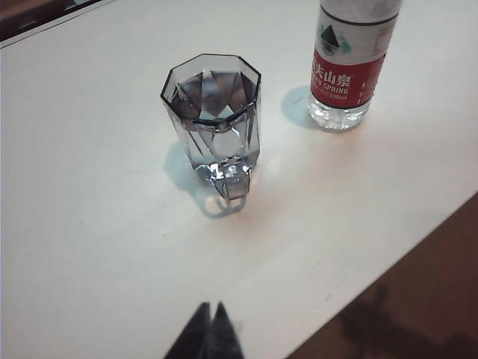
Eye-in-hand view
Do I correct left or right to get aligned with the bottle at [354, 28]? right
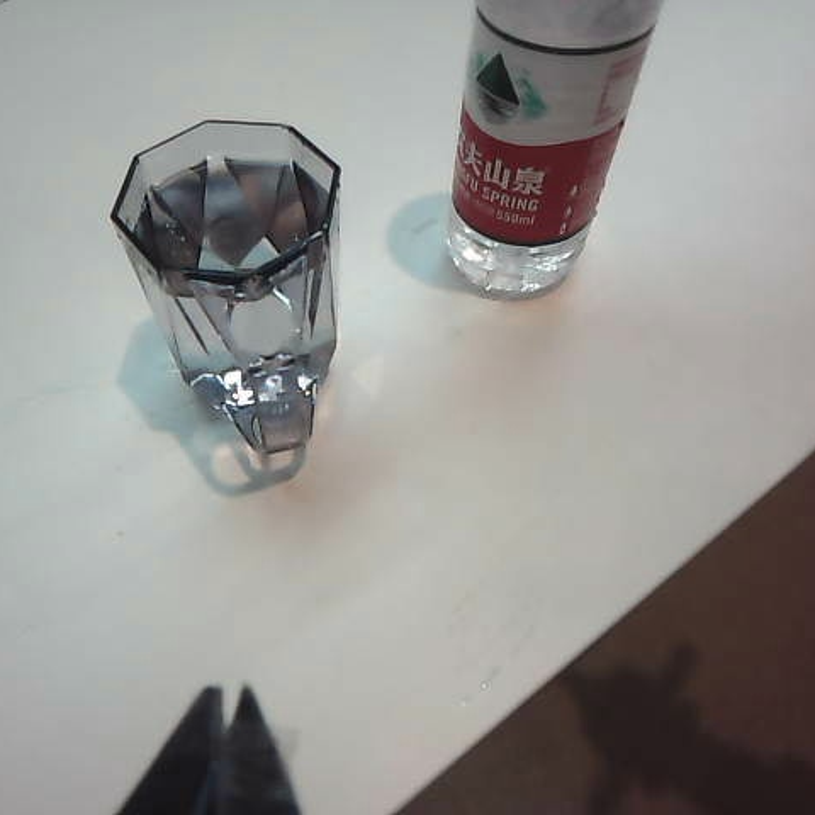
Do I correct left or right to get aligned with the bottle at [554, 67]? right
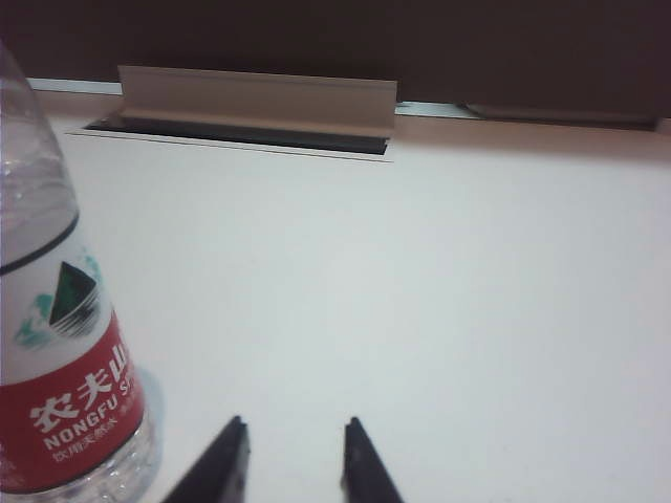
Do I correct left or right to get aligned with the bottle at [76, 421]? left
